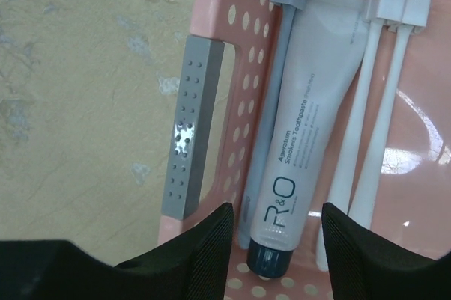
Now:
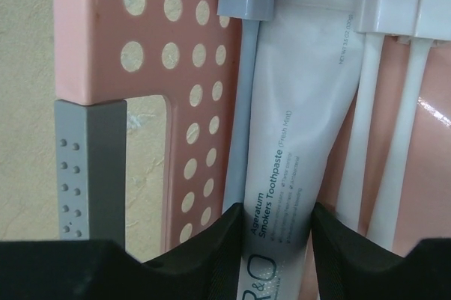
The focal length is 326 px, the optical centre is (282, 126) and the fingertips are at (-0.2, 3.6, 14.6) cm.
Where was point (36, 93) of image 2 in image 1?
[92, 60]
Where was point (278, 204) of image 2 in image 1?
[301, 138]
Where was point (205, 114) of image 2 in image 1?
[253, 70]
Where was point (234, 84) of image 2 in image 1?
[271, 54]
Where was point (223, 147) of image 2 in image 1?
[258, 101]
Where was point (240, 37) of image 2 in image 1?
[280, 20]
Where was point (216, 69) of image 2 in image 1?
[263, 40]
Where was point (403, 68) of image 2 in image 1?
[391, 49]
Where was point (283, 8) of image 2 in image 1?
[312, 3]
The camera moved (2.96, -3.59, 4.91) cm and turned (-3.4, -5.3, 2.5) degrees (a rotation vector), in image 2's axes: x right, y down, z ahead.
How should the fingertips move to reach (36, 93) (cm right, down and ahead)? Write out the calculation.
Match in image 1: (92, 60)
Lens distortion: small
Without the rotation = (92, 60) rotated by (3.4, 5.3, -2.5) degrees = (125, 51)
Disparity in x = 125 - 36 = 89 px
Pixels from centre = 125 - 282 = -157 px
Depth = (focal length · move right - pixels from centre · move ahead) / disparity = (326 · 2.96 - (-157) · 4.91) / 89 = (964.96 - (-770.87)) / 89 = 1735.83 / 89 = 19.5 cm
Right of the camera ≈ -14.9 cm
Down from the camera ≈ -2.0 cm
From the fingertips = (right, down, depth) - fingertips = (-14.9, -2.0, 19.5) - (-0.2, 3.6, 14.6) = (-14.7, -5.6, 4.9) cm
Is that point where the fingertips would close? no
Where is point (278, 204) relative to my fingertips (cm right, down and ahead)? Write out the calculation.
Match in image 1: (301, 138)
Lens distortion: small
Without the rotation = (301, 138) rotated by (3.4, 5.3, -2.5) degrees = (332, 117)
Disparity in y = 117 - 204 = -87 px
Pixels from centre = 117 - 126 = -9 px
Depth = (focal length · move down - pixels from centre · move ahead) / disparity = (326 · (-3.59) - (-9) · 4.91) / (-87) = (-1170.34 - (-44.19)) / (-87) = -1126.15 / (-87) = 12.9 cm
Right of the camera = (x - centre x) · depth / focal length = (278 - 282) · 12.9 / 326 = -0.2 cm
Down from the camera = (y - centre y) · depth / focal length = (204 - 126) · 12.9 / 326 = 3.1 cm
From the fingertips = (right, down, depth) - fingertips = (-0.2, 3.1, 12.9) - (-0.2, 3.6, 14.6) = (0.0, -0.5, -1.7) cm
Is that point where the fingertips would close? maybe
